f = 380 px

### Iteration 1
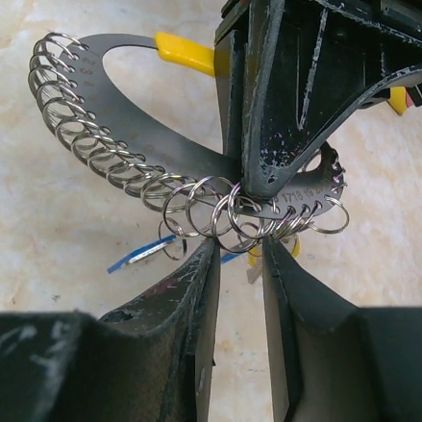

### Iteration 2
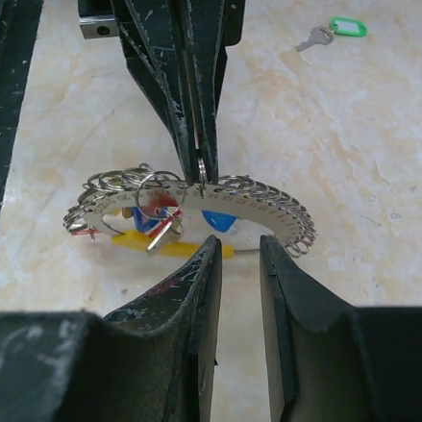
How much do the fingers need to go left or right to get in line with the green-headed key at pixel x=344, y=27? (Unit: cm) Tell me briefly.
Maybe 10.9 centimeters to the right.
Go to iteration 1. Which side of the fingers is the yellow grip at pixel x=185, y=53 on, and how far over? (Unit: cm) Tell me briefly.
2.8 centimeters to the left or so.
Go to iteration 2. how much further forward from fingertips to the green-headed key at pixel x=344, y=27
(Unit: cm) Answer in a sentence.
The green-headed key at pixel x=344, y=27 is 33.6 centimeters ahead.
